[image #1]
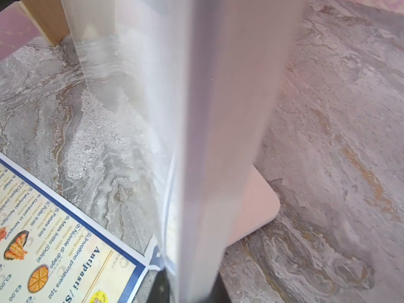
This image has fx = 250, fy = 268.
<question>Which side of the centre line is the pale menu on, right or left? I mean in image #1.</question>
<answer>left</answer>
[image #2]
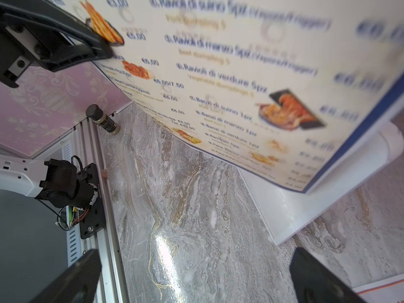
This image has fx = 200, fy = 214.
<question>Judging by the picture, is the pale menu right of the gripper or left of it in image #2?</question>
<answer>right</answer>
